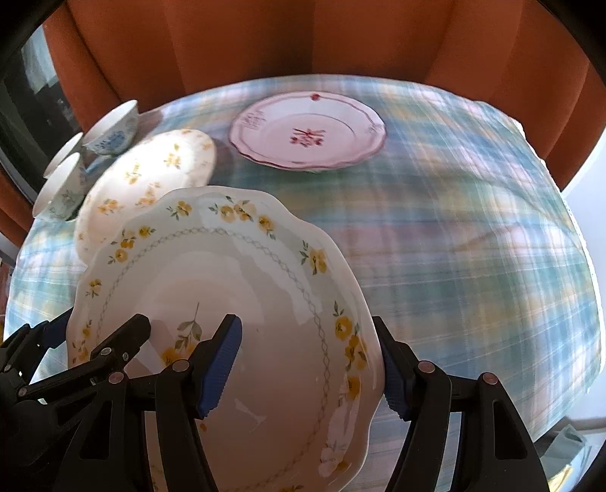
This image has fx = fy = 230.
closer one? the surface at x=367, y=64 / the surface at x=164, y=238
the surface at x=164, y=238
Which one is closer to the lens, the surface at x=427, y=190 or the surface at x=350, y=288, in this image?
the surface at x=350, y=288
is the surface at x=113, y=324 more distant from the lens than the surface at x=189, y=141
True or false?
false
Please give distance of the surface at x=427, y=190 from the surface at x=113, y=324.
about 30.4 centimetres
